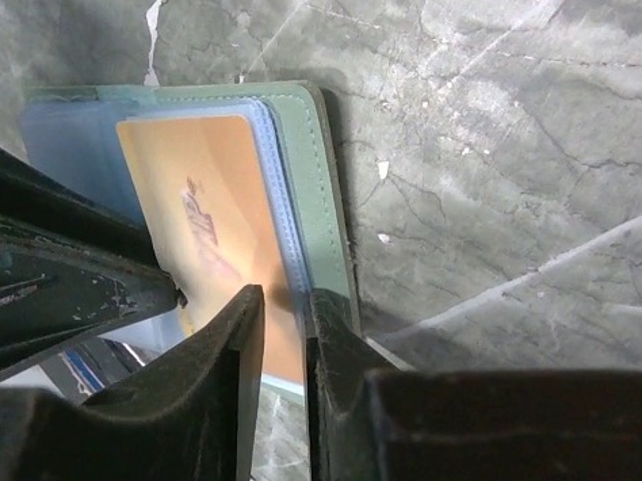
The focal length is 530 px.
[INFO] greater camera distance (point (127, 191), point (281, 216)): point (127, 191)
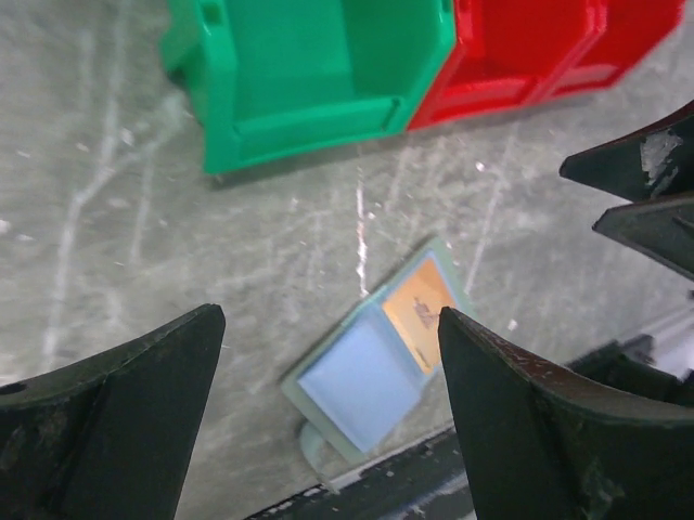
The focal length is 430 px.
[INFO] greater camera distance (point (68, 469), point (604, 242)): point (604, 242)
